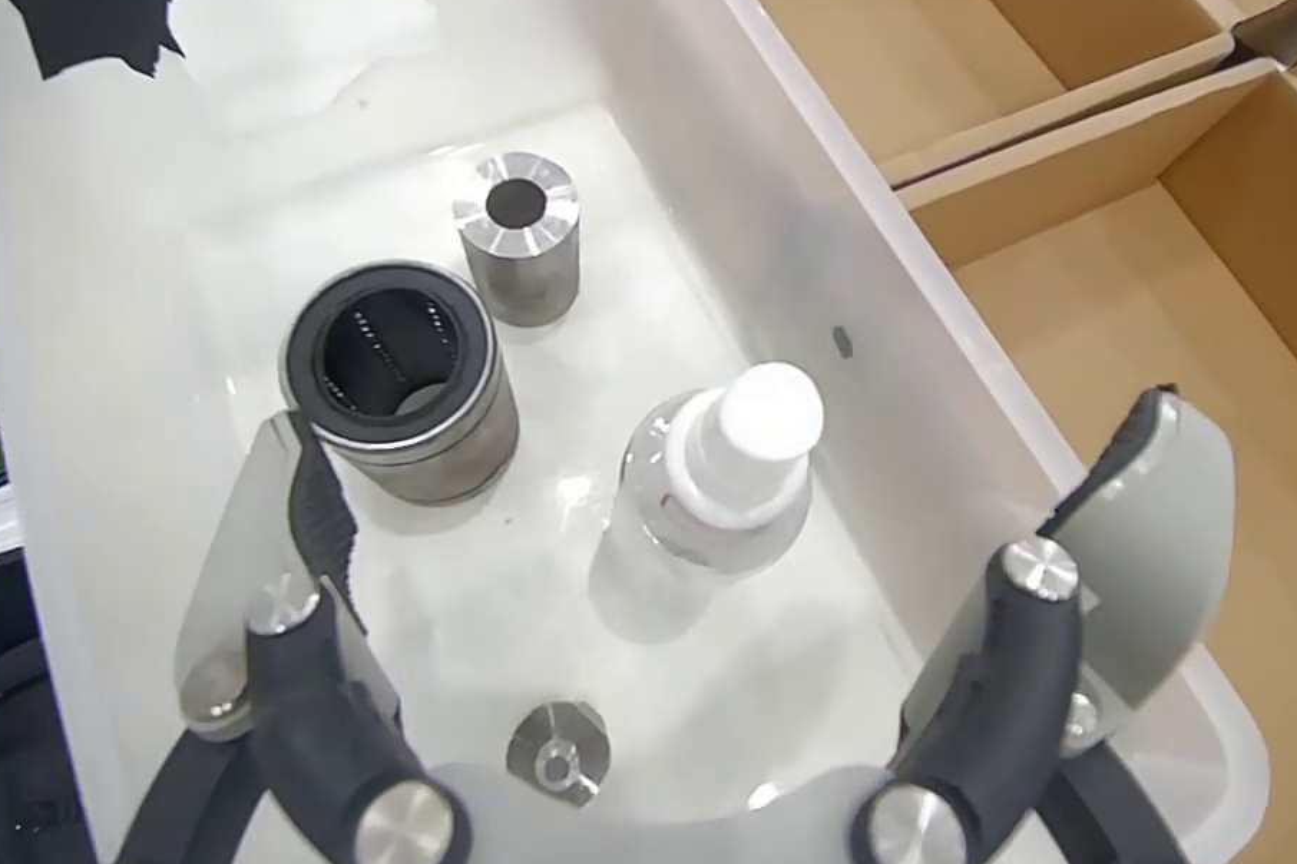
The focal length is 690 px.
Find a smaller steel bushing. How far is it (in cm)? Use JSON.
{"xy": [520, 242], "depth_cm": 20.5}
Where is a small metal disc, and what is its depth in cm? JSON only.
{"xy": [553, 758], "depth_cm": 15.8}
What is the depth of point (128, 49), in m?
0.18
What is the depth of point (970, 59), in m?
0.32
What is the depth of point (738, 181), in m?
0.22
